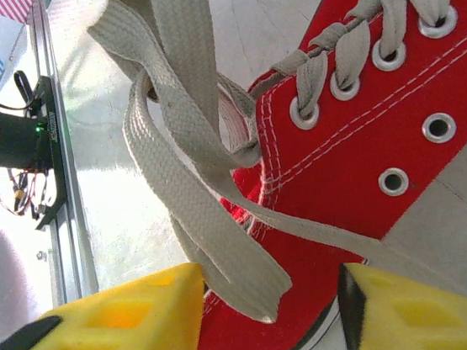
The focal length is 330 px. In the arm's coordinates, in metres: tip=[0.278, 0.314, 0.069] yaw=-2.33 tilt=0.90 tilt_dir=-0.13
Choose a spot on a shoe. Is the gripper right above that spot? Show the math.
Shoe: pixel (431, 45)
Where the gripper would land: (270, 280)
Offset right in the picture ≈ 0.046 m
Offset up in the picture ≈ 0.063 m
Picture right, in the arm's axes = (cos(yaw), sin(yaw)) = (cos(-2.33), sin(-2.33)) = (-0.688, -0.725)
Picture up, in the arm's axes = (-sin(yaw), cos(yaw)) = (0.725, -0.688)
Move = offset right × picture right + offset up × picture up = 0.046 × (-0.688, -0.725) + 0.063 × (0.725, -0.688) = (0.014, -0.077) m
Goal = tip + move = (0.278, 0.314) + (0.014, -0.077) = (0.292, 0.237) m
Length of the move = √(0.014² + (-0.077)²) = 0.078 m
Lined up (within 0.02 m)? 0.078 ≥ 0.02, so no
